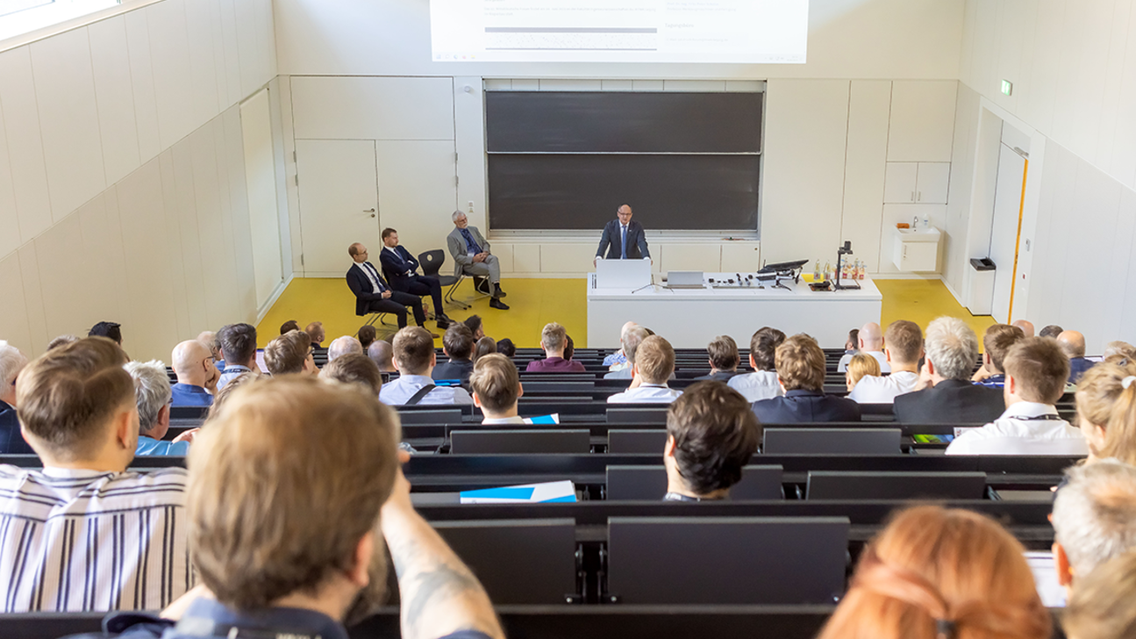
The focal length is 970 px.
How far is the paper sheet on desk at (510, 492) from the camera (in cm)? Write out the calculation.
Endpoints: (460, 492), (574, 491)
Real size: about 34.6 cm
Size in the image = sqrt((574 - 460)^2 + (492 - 491)^2) = 114 px
Distance from the camera = focal length * real size / size in the image = 970 * 34.6 / 114 = 294.4 cm
